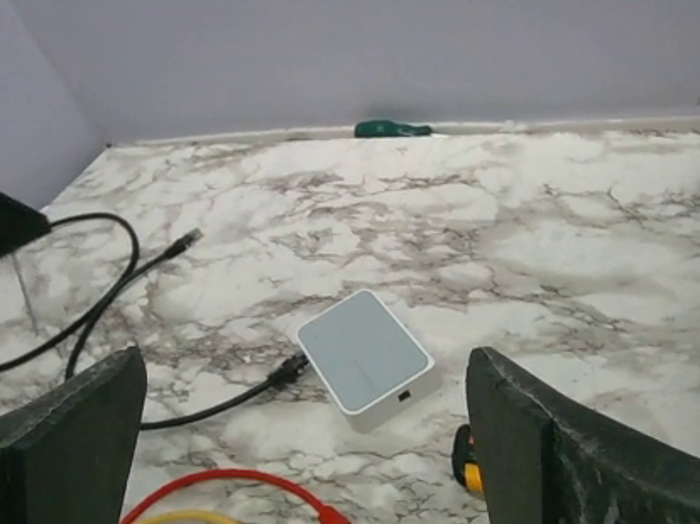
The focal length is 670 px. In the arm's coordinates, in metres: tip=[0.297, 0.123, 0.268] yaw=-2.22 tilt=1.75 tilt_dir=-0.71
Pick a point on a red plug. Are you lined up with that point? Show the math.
Red plug: at (335, 523)
Where the gripper would land if lowered vertically: below the image
Gap right in the image ≈ -0.074 m
Gap up in the image ≈ 0.109 m
Image right, in the arm's axes = (cos(yaw), sin(yaw)) = (cos(-2.22), sin(-2.22)) = (-0.605, -0.797)
Image up, in the arm's axes = (-sin(yaw), cos(yaw)) = (0.797, -0.605)
Move = gap right * image right + gap up * image up = -0.074 * (-0.605, -0.797) + 0.109 * (0.797, -0.605) = (0.132, -0.007) m
Target = tip + move = (0.297, 0.123) + (0.132, -0.007) = (0.429, 0.116) m
Length of the move = sqrt(0.132^2 + (-0.007)^2) = 0.132 m
Lined up (within 0.02 m)? 0.132 >= 0.02, so no
